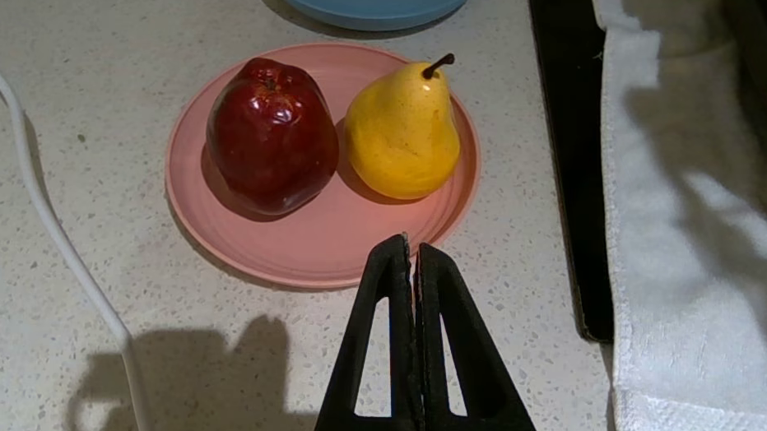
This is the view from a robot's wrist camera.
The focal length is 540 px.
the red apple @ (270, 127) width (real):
6.9 cm.
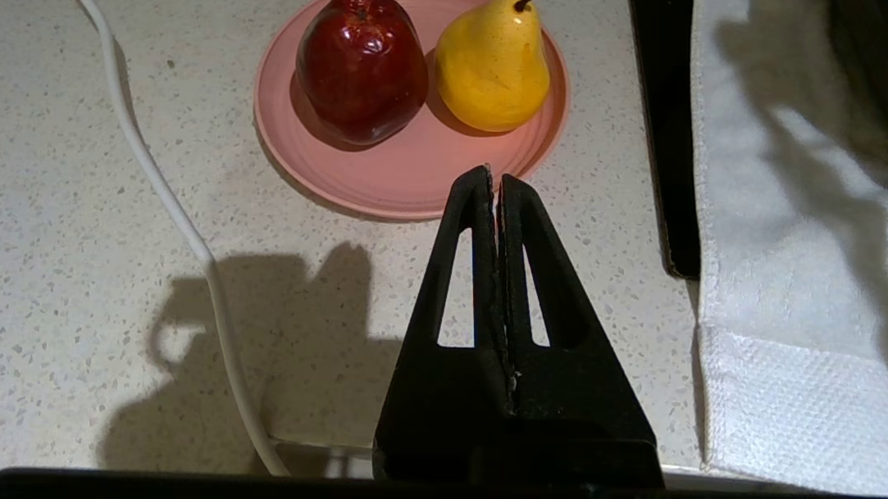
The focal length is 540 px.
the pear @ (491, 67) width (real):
6.3 cm.
